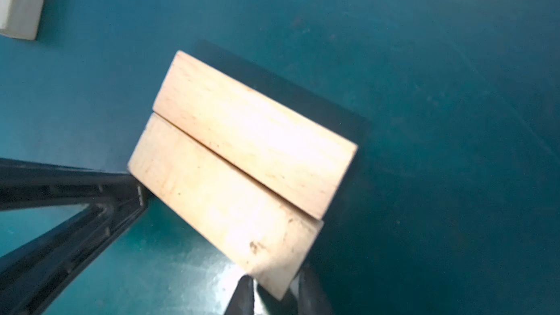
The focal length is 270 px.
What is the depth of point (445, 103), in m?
0.09
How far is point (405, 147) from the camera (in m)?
0.09
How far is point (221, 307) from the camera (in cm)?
10.7
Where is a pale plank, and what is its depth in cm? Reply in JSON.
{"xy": [264, 234], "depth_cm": 8.8}
